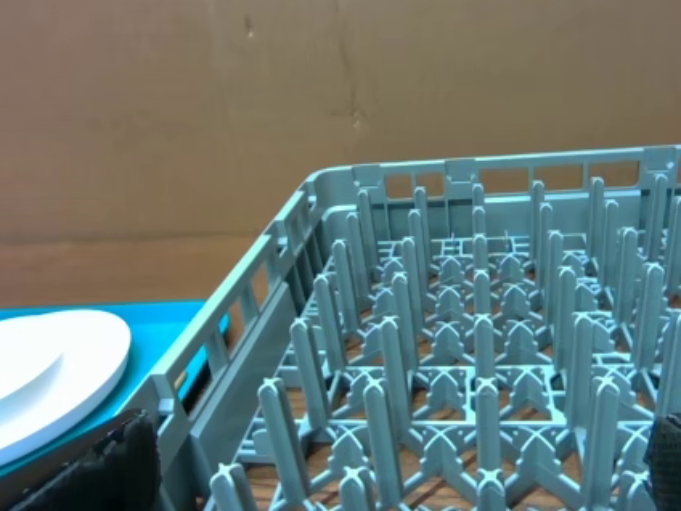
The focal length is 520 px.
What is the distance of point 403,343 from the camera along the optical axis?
0.361 m

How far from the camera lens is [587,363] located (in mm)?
275

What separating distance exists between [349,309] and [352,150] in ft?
0.795

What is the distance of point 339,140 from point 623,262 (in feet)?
1.128

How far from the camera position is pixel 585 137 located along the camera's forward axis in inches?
20.77

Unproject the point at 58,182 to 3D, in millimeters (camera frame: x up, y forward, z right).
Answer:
(95, 718, -361)

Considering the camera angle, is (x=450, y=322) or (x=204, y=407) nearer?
(x=204, y=407)

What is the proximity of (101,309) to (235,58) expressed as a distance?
0.295 meters

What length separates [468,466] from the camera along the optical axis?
0.955 ft

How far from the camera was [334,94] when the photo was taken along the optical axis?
0.575m

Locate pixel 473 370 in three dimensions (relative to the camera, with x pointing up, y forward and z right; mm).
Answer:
(-79, 349, 91)

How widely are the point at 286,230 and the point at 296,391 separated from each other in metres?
0.124

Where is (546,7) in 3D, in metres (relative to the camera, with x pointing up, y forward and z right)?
(0.243, 0.484, 0.202)

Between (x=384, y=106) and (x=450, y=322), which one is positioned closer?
(x=450, y=322)

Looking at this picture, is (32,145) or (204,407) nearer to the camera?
(204,407)

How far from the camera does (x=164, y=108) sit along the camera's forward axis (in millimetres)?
632

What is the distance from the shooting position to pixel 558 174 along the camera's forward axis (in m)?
0.511

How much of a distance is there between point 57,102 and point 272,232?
421 millimetres

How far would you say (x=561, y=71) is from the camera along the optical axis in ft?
1.660

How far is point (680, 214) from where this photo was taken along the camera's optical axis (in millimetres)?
397

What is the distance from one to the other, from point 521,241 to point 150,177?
459mm

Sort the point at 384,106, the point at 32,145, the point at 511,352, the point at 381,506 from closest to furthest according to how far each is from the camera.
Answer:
the point at 381,506 < the point at 511,352 < the point at 384,106 < the point at 32,145

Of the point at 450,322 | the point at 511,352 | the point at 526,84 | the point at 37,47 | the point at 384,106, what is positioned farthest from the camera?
the point at 37,47
